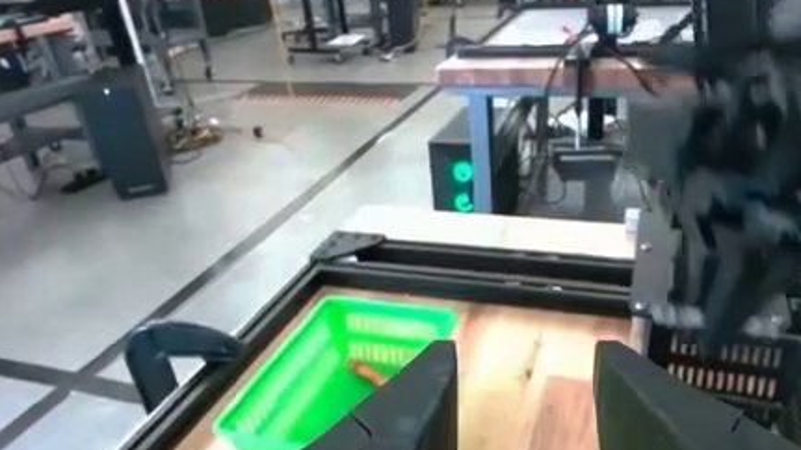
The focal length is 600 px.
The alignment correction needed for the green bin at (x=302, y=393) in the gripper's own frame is 13.9 cm left and 18.1 cm down.
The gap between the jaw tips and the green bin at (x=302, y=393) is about 36.4 cm.
